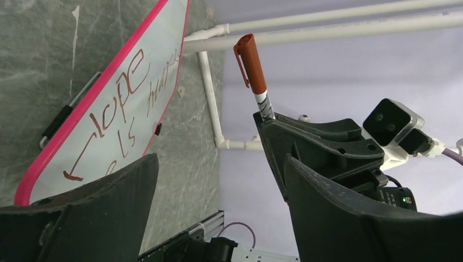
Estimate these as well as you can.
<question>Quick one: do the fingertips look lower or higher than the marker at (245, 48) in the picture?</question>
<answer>Lower</answer>
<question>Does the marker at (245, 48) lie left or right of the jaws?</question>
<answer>Right</answer>
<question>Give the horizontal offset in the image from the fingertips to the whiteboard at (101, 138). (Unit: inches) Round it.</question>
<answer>Left 5 inches</answer>
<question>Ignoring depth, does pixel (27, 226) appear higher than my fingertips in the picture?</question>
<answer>No</answer>
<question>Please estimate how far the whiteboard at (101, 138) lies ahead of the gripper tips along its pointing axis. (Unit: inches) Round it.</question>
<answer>2 inches</answer>
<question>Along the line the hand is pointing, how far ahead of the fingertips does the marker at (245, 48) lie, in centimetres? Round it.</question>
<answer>5 centimetres</answer>
